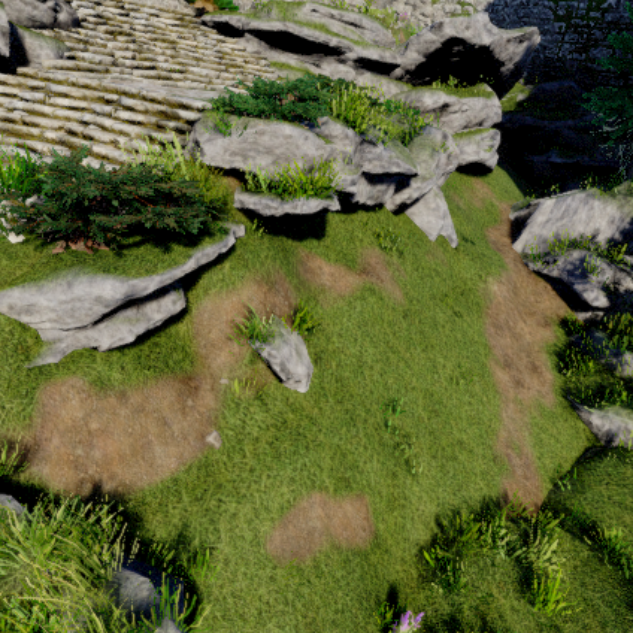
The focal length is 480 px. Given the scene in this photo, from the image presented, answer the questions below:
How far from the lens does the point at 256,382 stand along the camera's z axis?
315 inches

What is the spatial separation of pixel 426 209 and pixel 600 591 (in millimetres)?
9047

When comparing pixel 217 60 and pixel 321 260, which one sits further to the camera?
pixel 217 60

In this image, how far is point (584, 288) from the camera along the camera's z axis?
43.3 ft

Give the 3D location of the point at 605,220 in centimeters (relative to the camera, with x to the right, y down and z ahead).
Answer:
(904, -301, 1372)

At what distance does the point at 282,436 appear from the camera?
7.74 m

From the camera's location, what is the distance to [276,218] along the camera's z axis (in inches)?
330

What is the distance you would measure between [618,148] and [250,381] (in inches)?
853

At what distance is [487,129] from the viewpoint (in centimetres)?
1738

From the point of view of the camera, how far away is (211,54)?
565 inches

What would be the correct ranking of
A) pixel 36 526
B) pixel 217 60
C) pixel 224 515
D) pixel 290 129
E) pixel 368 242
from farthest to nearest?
pixel 217 60 → pixel 368 242 → pixel 290 129 → pixel 224 515 → pixel 36 526

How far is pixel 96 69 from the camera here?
37.8ft

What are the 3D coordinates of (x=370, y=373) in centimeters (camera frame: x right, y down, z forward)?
(110, 107, 929)

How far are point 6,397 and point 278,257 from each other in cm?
446

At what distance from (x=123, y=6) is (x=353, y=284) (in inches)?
439

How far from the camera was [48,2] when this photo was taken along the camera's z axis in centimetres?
1106

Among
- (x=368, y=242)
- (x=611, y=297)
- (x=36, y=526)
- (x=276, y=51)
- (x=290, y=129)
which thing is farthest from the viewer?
(x=276, y=51)

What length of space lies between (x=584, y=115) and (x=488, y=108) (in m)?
8.15

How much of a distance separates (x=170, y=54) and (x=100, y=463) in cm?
1175

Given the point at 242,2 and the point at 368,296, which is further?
the point at 242,2

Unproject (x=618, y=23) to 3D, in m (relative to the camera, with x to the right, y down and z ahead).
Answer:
(15.61, -15.14, 21.67)

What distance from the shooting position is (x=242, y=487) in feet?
23.3

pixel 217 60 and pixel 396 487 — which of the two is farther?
pixel 217 60
